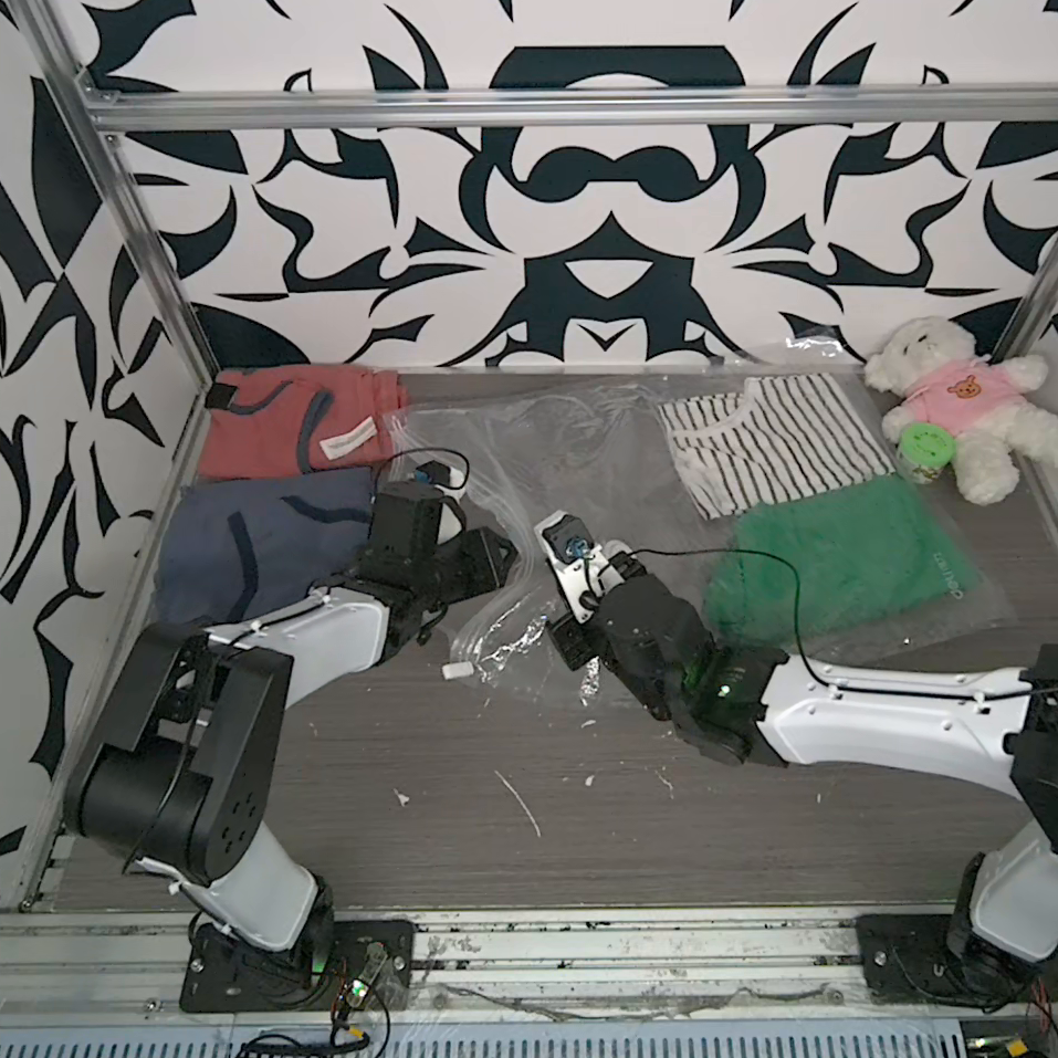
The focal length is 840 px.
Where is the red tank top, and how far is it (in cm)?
(275, 421), 113.0 cm
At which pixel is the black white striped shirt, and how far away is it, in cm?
(768, 440), 112.8 cm
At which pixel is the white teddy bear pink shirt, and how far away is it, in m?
(942, 378), 1.117 m
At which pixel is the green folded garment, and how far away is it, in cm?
(875, 554), 100.7 cm
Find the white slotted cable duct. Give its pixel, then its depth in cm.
(816, 1047), 71.9 cm
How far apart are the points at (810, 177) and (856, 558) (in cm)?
47.2
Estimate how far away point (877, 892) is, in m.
0.800
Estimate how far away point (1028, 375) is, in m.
1.096
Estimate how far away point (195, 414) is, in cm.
124.1
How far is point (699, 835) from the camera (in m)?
0.831
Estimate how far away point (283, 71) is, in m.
0.920
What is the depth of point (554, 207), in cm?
105.7
